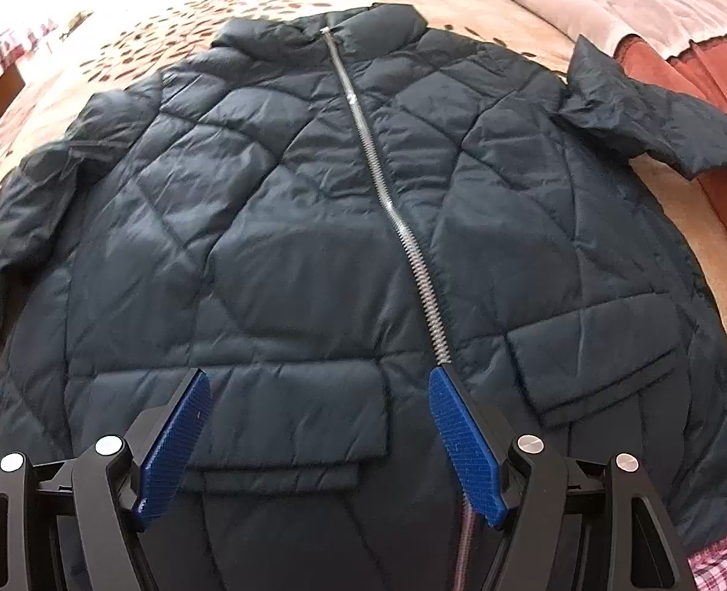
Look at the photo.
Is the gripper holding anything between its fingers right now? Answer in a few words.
No, its fingers are open.
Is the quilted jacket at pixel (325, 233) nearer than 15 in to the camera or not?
yes
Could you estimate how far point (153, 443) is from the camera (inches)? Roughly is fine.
about 3 in
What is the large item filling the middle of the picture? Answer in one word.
Jacket
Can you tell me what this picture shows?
A dark quilted jacket with a metal zipper is spread out on patterned fabric, with two blue-padded gripper fingers in front of it.
